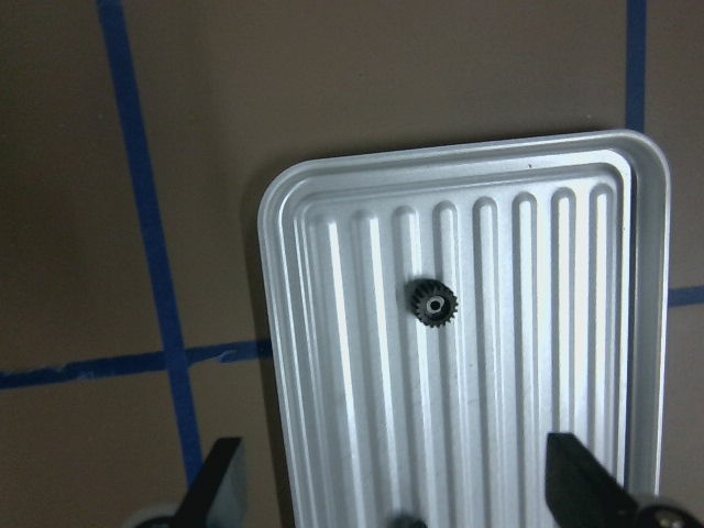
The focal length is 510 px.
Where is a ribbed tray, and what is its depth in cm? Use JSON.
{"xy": [281, 220], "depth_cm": 24.1}
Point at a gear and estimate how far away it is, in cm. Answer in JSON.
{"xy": [431, 304], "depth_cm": 25.1}
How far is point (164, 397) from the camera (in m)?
0.255
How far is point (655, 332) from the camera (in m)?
0.268
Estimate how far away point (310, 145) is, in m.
0.237
